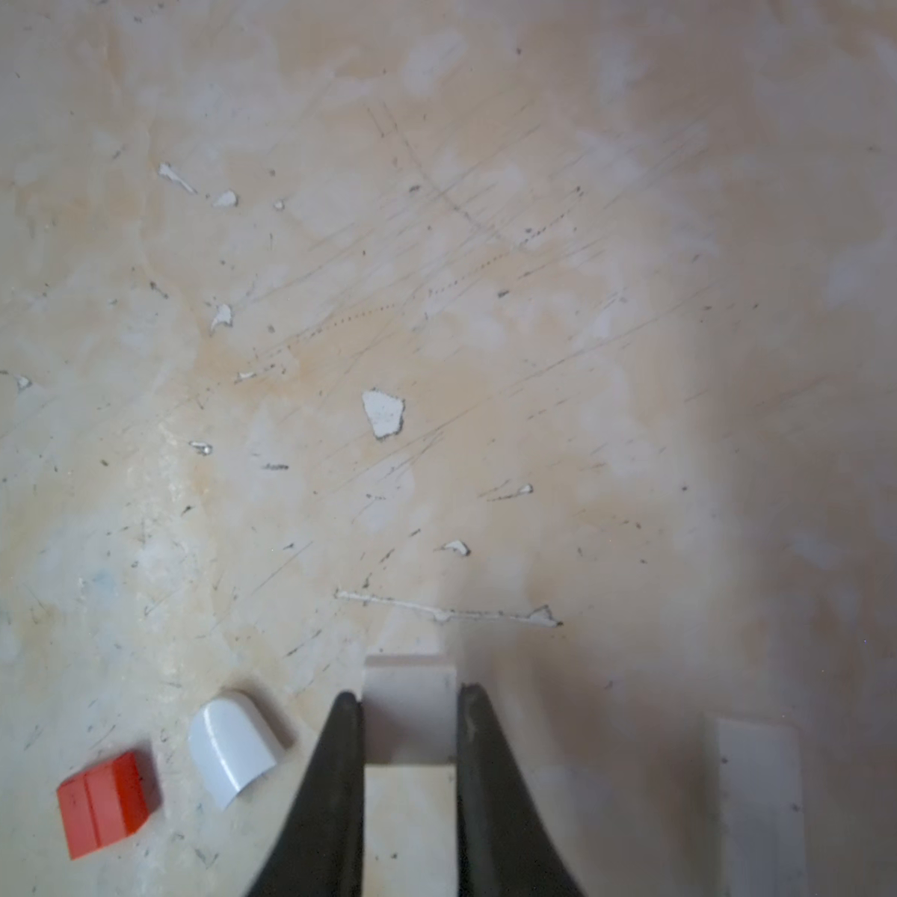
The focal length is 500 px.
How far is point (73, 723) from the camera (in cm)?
13.2
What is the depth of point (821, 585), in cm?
12.6
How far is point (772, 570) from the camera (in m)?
0.128
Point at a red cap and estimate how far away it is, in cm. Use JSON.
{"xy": [107, 800], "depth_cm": 12.2}
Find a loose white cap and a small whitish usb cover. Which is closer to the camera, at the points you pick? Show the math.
Loose white cap: pixel (232, 746), depth ~ 12.2 cm
Small whitish usb cover: pixel (407, 703), depth ~ 9.2 cm
Depths: 9.2 < 12.2
Answer: small whitish usb cover
